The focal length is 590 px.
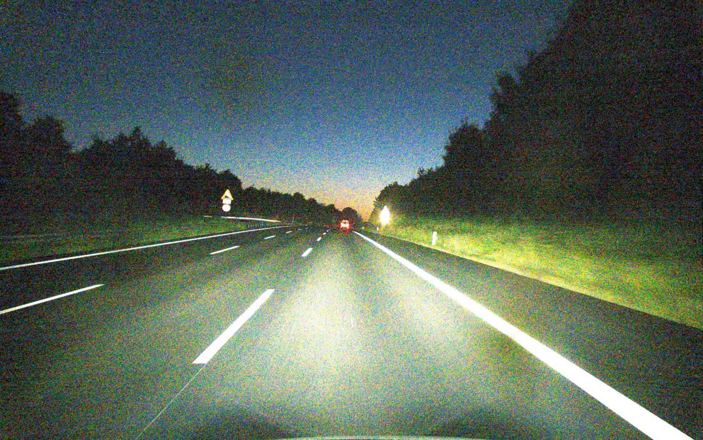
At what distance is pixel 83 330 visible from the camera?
790cm

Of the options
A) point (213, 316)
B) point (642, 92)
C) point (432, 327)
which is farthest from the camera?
point (642, 92)

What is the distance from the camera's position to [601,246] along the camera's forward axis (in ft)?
66.7

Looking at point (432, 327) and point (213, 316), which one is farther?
point (213, 316)

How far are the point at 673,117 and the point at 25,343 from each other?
2064 cm

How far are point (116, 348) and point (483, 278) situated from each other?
36.3 ft

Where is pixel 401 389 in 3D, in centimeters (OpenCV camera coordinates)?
(40, 149, 534)

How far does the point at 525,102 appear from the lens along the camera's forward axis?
35469 mm

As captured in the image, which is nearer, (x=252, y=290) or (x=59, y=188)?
(x=252, y=290)

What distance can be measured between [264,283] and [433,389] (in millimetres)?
8933

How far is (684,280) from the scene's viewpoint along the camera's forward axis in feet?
39.2

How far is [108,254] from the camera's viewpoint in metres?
22.5

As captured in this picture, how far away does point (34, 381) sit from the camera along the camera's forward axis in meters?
5.54

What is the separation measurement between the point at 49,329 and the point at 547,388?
21.0 feet

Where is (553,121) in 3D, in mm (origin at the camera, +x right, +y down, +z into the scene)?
(8961, -4118, 27015)

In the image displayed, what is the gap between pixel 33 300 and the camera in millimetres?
10438

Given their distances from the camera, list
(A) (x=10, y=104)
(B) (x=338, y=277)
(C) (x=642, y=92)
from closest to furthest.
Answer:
(B) (x=338, y=277) < (C) (x=642, y=92) < (A) (x=10, y=104)

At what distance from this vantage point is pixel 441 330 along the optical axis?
8.26m

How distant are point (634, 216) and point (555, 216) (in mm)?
7711

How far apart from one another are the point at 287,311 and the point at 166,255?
45.9 feet

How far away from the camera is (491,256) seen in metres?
24.1

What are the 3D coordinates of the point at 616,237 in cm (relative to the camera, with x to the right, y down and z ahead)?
(874, 66, 1991)

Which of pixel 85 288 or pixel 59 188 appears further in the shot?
pixel 59 188
